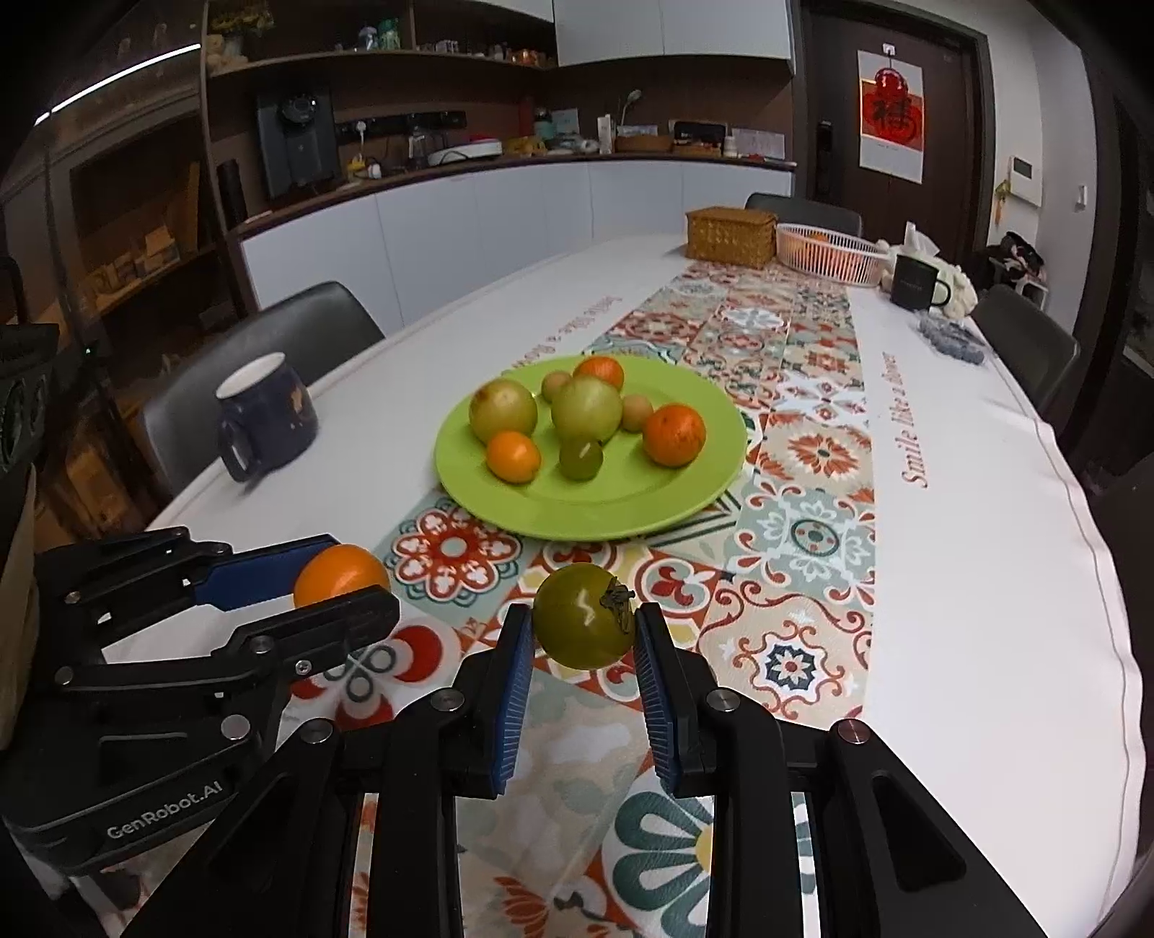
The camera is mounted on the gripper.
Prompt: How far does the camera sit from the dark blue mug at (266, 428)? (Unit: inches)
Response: The dark blue mug at (266, 428) is at a depth of 12.3 in.

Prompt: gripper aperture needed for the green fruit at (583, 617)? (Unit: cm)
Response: Measured across, the green fruit at (583, 617) comes to 2.7 cm.

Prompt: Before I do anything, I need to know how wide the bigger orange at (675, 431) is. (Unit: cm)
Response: To fit around the bigger orange at (675, 431), the fingers should spread 4.2 cm.

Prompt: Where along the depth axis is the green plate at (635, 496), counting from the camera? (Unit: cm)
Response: From the viewpoint of this photo, the green plate at (635, 496) is 27.3 cm away.

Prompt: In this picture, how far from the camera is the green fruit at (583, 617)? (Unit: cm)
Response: The green fruit at (583, 617) has a depth from the camera of 11.0 cm.

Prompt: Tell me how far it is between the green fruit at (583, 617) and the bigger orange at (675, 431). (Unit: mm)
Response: The actual distance between the green fruit at (583, 617) and the bigger orange at (675, 431) is close to 185 mm.

